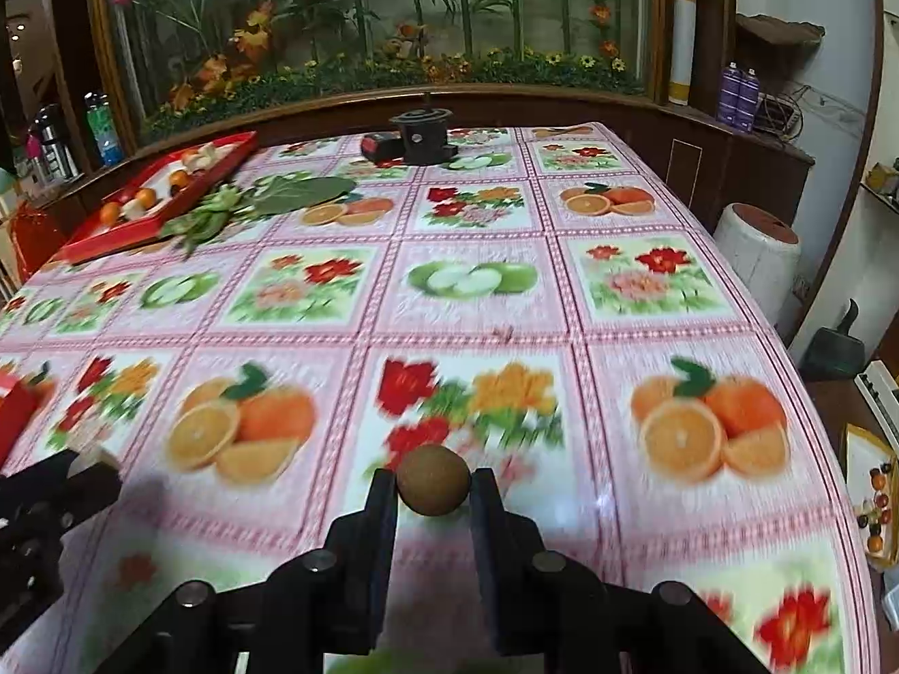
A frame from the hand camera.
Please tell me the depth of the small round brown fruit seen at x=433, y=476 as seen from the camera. About 10.9cm
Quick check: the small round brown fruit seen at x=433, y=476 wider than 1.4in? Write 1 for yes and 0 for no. 0
